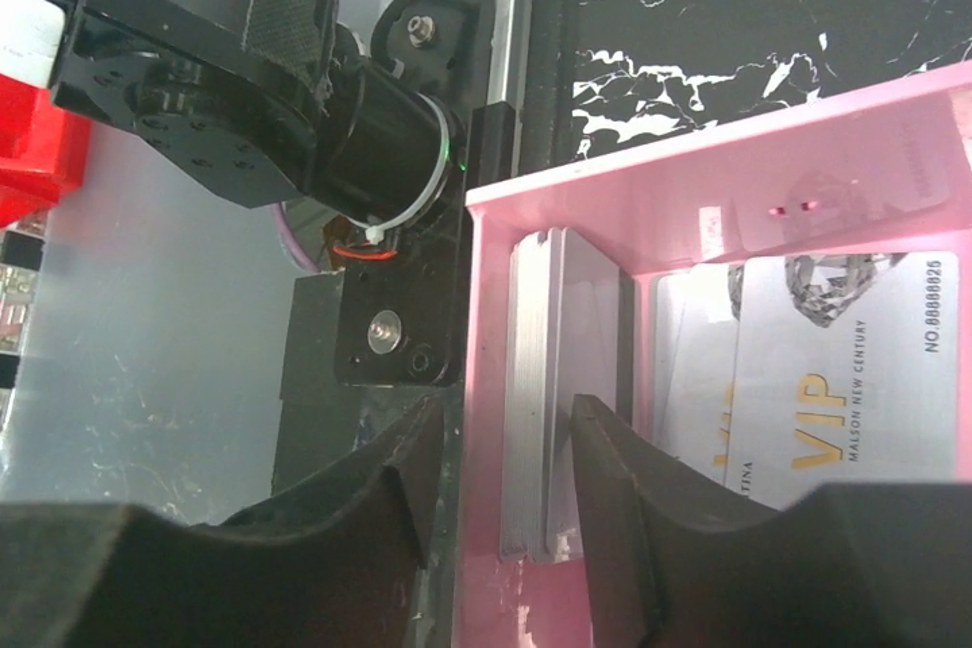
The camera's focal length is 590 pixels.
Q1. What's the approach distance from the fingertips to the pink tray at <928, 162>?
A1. Approximately 2.0 cm

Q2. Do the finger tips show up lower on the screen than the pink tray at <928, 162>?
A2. Yes

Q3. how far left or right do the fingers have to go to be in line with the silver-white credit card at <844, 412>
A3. Right by 9.6 cm

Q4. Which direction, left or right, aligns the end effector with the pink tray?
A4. Right

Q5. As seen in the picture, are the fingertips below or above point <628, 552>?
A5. Above

